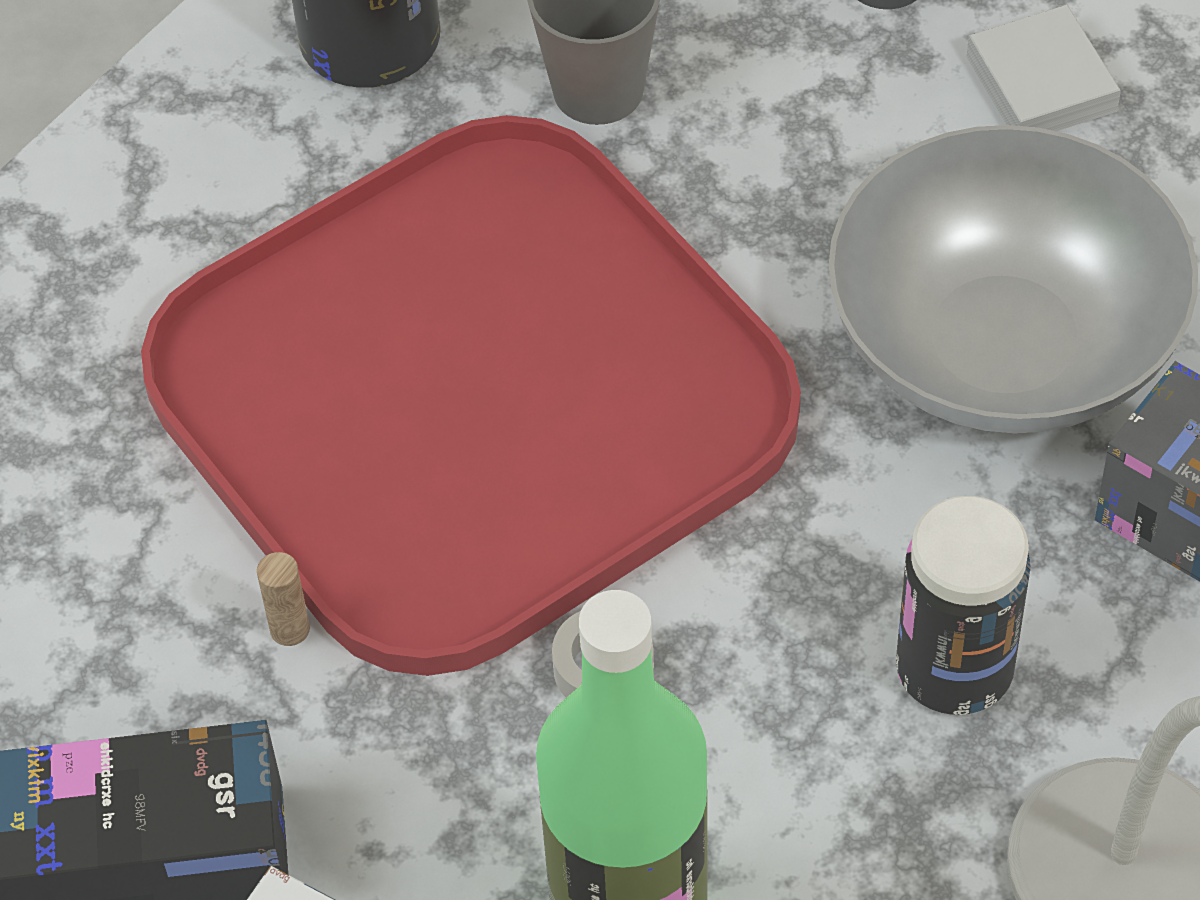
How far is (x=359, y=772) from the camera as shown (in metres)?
1.627

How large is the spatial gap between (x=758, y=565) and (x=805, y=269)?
7.79 inches

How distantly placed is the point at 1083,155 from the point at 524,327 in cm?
32.3

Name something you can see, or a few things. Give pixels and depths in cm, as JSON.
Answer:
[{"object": "bowl", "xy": [1012, 277], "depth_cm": 178.5}, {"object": "cup", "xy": [597, 65], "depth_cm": 180.4}]

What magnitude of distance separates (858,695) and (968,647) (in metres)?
0.091

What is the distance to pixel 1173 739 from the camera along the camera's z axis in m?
1.429

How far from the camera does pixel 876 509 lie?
1.707 m

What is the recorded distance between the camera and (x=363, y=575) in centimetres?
168.9

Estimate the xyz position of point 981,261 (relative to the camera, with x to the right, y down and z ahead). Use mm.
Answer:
(214, -106, 1789)

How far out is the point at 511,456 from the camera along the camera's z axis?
172.9cm

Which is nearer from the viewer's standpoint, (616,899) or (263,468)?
(616,899)

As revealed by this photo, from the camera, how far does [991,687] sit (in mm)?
1614

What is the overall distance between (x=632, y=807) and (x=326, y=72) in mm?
637

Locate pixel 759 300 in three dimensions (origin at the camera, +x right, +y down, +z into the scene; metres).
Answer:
(0.089, -0.084, 1.786)

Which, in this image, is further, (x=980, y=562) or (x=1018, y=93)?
(x=1018, y=93)

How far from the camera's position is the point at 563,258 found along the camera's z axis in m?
1.803

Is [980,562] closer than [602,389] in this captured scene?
Yes

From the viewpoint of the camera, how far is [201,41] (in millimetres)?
1905
